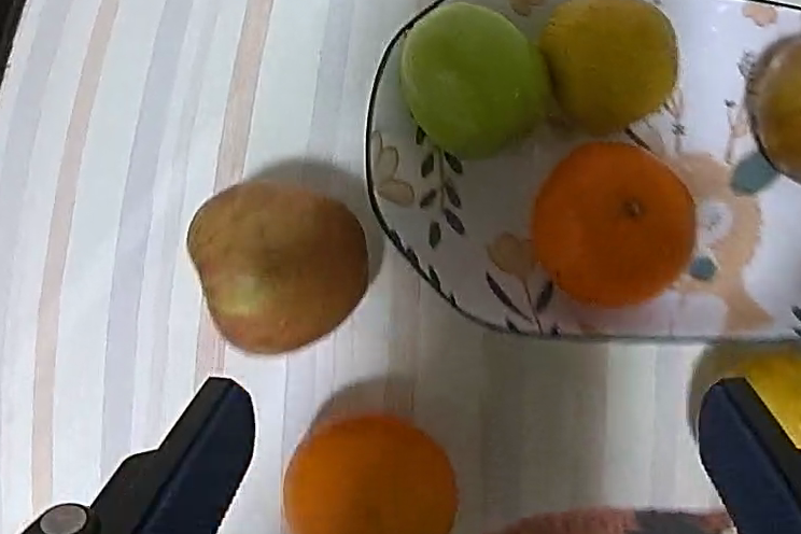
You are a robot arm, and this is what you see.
The horizontal direction the orange at (615, 216) must move in the image to reach the brown apple at (280, 255) is left.
In this photo, the way the green apple at (471, 75) must go, left or right, to reach the lemon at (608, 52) is right.
The answer for where the brown apple at (280, 255) is vertically in the image relative to the green apple at (471, 75) is down.
Toward the orange at (615, 216), the lemon must move in the image in this vertical direction: down.
